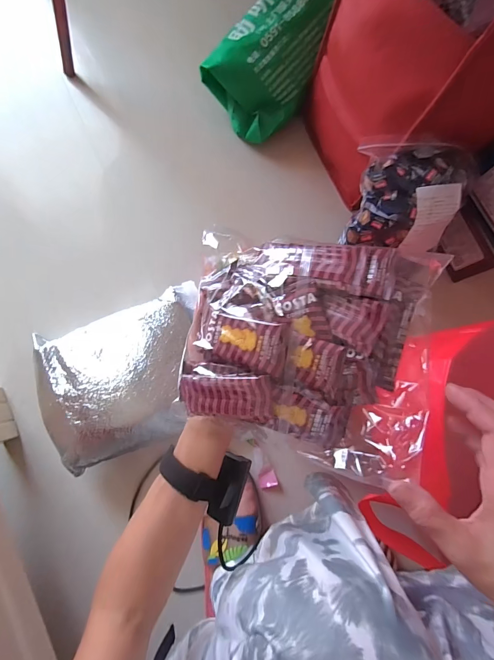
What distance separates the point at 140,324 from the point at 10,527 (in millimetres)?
385

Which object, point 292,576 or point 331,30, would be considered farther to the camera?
point 331,30

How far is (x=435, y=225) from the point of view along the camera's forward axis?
50.4 cm

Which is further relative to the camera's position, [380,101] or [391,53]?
[380,101]

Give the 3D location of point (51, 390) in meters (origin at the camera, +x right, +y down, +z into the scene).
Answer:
(-0.312, 0.097, 0.523)

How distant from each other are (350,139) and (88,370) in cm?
58.0

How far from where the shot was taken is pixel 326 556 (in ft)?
0.90

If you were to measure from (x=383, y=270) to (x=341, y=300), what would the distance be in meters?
0.04

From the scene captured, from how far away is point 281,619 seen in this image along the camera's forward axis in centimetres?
23.7

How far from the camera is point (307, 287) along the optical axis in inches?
11.10

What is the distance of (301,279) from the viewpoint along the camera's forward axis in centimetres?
28.4

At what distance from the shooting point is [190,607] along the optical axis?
53.5 cm

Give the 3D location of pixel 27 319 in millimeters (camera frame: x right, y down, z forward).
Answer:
(-437, -22, 649)

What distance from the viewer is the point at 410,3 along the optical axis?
0.35 m

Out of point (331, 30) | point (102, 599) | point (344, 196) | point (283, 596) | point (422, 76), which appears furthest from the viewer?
point (344, 196)

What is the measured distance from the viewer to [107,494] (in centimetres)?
62.4

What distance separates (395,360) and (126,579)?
0.31 meters

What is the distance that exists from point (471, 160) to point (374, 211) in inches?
5.89

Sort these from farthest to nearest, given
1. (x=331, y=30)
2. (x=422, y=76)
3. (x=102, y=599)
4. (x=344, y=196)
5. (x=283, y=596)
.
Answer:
1. (x=344, y=196)
2. (x=331, y=30)
3. (x=422, y=76)
4. (x=102, y=599)
5. (x=283, y=596)

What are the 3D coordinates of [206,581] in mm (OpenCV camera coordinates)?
(-68, 421, 547)

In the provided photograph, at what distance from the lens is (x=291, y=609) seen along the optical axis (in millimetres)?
239

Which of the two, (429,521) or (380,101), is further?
(380,101)
